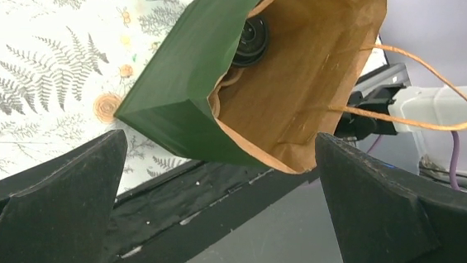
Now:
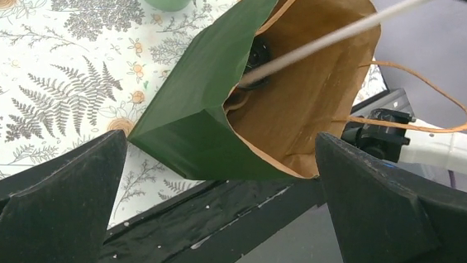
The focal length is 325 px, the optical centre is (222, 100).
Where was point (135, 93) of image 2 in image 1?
[123, 66]
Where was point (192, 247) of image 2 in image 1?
[181, 223]
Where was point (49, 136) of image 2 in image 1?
[31, 112]
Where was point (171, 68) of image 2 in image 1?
[161, 40]
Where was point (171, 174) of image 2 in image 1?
[160, 151]
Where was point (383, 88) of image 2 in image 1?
[384, 62]
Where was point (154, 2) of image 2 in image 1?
out of view
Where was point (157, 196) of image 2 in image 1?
[146, 173]
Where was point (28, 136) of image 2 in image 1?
[9, 112]
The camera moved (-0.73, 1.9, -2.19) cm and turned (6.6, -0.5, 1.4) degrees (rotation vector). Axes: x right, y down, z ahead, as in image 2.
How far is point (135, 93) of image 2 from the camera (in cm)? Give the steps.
Same point in image 1: (123, 66)
Lens distortion: small
Without the rotation = (123, 66) rotated by (-6.6, 0.5, -1.4) degrees = (126, 106)
Shift in y = 106 - 93 = 13 px
Pixels from centre = 106 - 100 = 6 px
Depth = (focal length · move down - pixels from centre · move ahead) / shift = (325 · 1.9 - 6 · (-2.19)) / 13 = (617.5 - (-13.14)) / 13 = 630.64 / 13 = 48.5 cm
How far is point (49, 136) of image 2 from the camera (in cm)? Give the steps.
Same point in image 1: (31, 112)
Lens distortion: small
Without the rotation = (31, 112) rotated by (-6.6, 0.5, -1.4) degrees = (33, 154)
Shift in y = 154 - 136 = 18 px
Pixels from centre = 154 - 100 = 54 px
Depth = (focal length · move down - pixels from centre · move ahead) / shift = (325 · 1.9 - 54 · (-2.19)) / 18 = (617.5 - (-118.26)) / 18 = 735.76 / 18 = 40.9 cm
